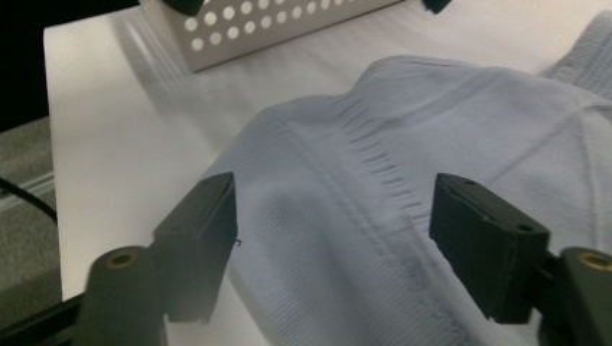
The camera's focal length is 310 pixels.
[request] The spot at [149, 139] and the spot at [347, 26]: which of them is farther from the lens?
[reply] the spot at [347, 26]
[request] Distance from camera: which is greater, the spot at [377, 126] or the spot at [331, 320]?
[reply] the spot at [377, 126]
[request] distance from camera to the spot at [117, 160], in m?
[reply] roughly 0.196 meters
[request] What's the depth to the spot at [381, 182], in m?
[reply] roughly 0.130 meters
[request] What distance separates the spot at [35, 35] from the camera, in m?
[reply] roughly 1.056 meters
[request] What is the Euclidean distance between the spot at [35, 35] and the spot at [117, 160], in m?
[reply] roughly 1.259 meters
